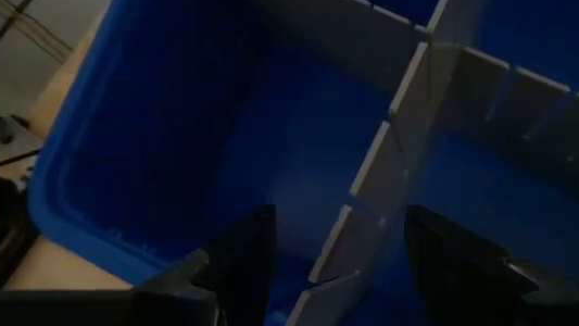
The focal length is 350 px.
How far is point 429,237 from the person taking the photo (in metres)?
0.09

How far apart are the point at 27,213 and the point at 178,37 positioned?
358 mm

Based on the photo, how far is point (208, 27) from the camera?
360mm

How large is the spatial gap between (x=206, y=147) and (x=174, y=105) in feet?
0.23

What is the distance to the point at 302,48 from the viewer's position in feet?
1.39

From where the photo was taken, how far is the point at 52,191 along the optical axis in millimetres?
271

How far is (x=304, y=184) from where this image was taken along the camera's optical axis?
393mm

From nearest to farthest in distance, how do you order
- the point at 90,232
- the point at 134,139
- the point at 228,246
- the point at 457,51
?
the point at 228,246, the point at 457,51, the point at 90,232, the point at 134,139

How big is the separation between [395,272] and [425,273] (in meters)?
0.29

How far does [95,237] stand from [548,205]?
397mm

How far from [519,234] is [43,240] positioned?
61.2 centimetres

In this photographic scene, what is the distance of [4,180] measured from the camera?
0.47 m

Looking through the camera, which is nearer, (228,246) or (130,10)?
(228,246)

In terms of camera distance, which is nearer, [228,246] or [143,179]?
[228,246]

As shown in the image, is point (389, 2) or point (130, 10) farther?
point (389, 2)

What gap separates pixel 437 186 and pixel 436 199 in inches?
0.56

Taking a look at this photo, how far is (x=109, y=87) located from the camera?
29.3cm

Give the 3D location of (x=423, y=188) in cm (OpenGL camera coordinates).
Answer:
(14.5, -2.8, -37.0)

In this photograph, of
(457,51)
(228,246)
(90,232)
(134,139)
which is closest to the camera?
(228,246)

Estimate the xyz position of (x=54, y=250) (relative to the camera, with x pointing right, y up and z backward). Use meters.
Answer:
(-0.331, -0.124, -0.508)

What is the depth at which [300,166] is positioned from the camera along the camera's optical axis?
399 millimetres

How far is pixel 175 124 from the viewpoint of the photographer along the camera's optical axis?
360 millimetres

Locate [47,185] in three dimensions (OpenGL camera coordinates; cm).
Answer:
(-18.2, -1.7, -27.0)
